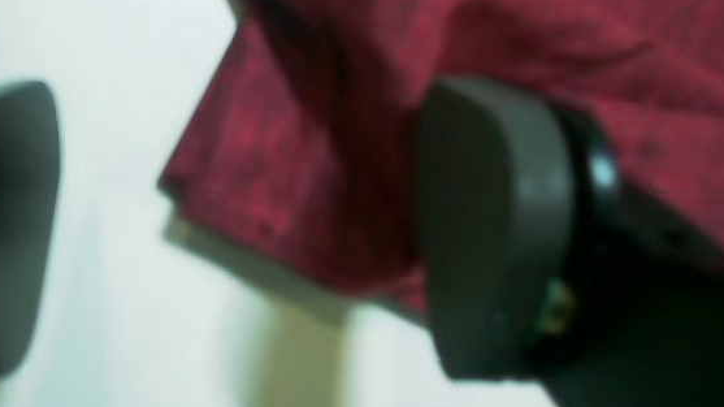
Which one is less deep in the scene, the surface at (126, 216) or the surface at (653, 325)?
The surface at (653, 325) is closer.
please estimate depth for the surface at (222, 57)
Its depth is about 138 mm.
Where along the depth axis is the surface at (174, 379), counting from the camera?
Depth: 144 mm.
